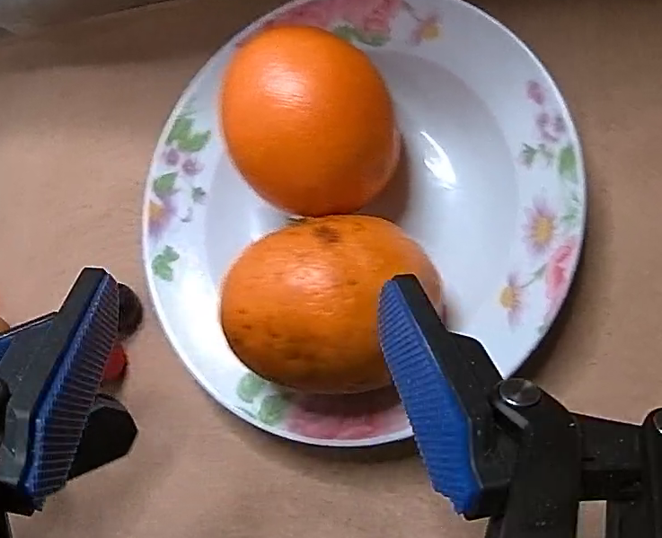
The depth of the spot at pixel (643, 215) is 18.3 cm.
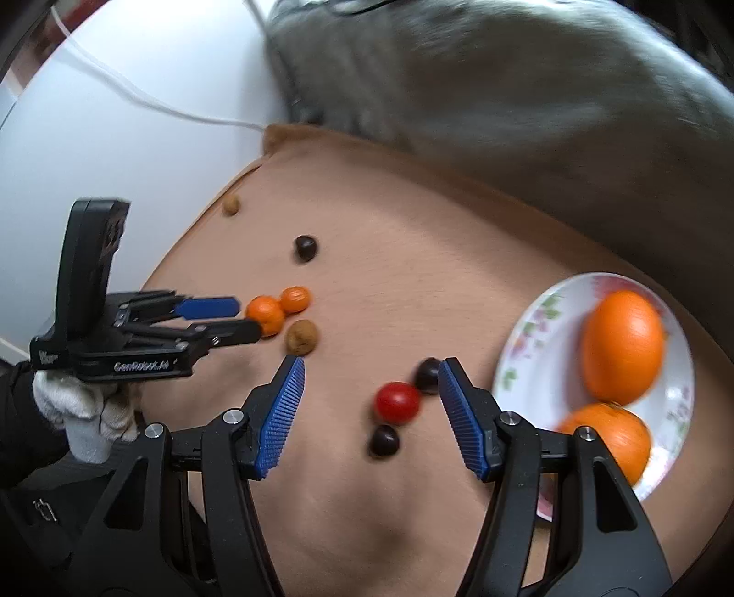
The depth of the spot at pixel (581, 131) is 11.6 cm.
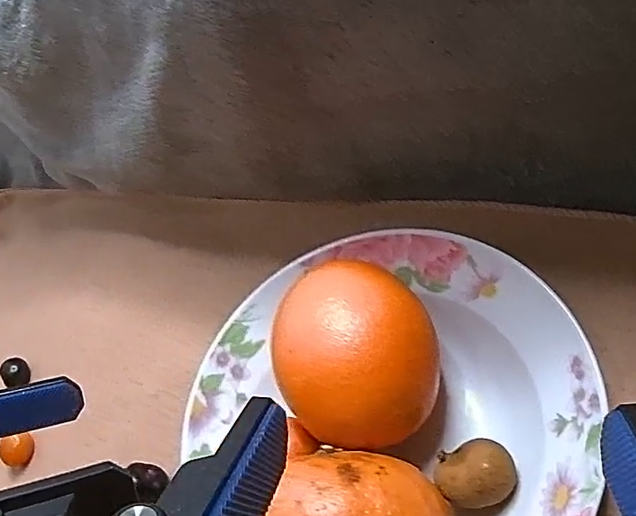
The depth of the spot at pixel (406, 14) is 16.5 cm.
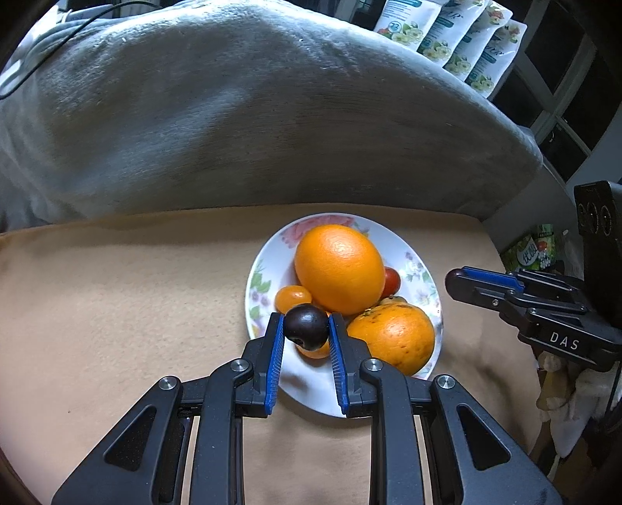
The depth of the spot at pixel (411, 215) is 28.6 cm.
